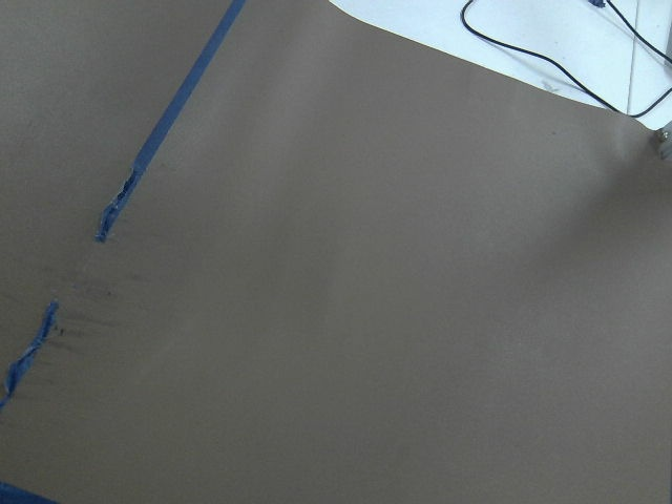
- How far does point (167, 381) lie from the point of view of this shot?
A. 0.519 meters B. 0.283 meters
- B
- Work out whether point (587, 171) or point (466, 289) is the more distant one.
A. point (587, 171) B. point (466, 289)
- A
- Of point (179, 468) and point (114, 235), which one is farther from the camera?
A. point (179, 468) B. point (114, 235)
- B
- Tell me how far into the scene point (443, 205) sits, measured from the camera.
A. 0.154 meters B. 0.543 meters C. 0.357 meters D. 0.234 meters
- C
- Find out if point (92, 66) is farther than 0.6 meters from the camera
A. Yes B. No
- B
